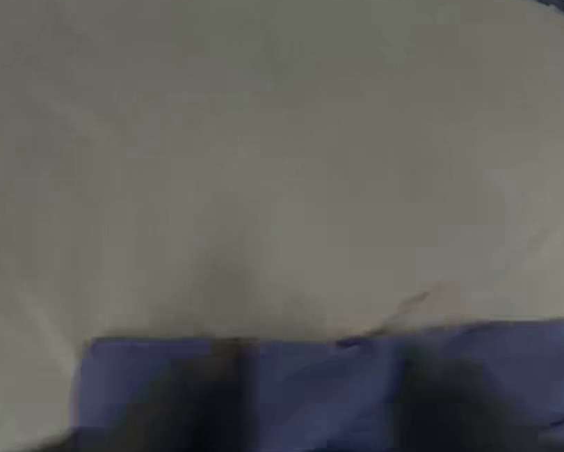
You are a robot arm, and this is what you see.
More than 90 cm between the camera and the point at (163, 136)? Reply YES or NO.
NO
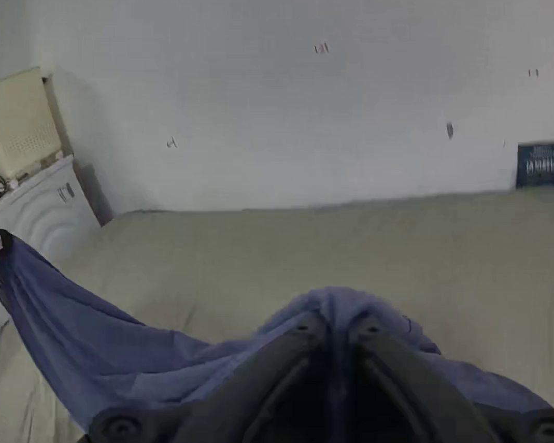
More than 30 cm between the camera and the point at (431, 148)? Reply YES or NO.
YES
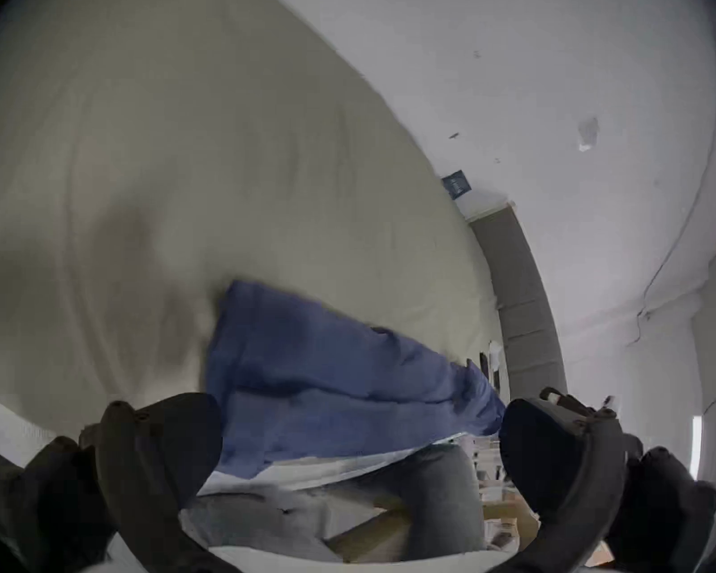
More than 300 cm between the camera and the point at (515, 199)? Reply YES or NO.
NO
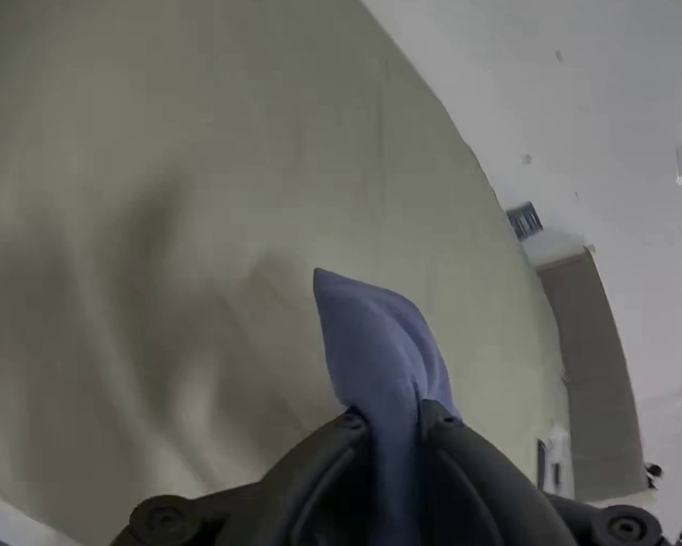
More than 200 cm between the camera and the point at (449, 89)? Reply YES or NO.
NO
